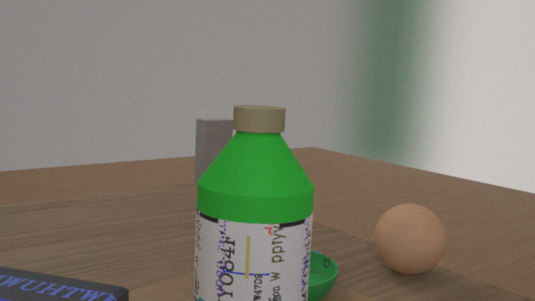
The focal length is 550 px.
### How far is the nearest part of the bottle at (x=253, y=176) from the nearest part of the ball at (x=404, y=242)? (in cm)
12.6 cm

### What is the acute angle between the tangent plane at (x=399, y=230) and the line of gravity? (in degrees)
27 deg

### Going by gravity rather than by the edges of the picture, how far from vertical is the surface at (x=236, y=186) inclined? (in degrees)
36 deg

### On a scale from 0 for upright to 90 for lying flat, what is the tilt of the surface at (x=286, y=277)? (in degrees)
0 deg

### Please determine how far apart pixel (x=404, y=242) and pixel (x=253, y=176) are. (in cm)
19.8 cm

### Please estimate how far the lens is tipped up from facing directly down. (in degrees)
81 deg

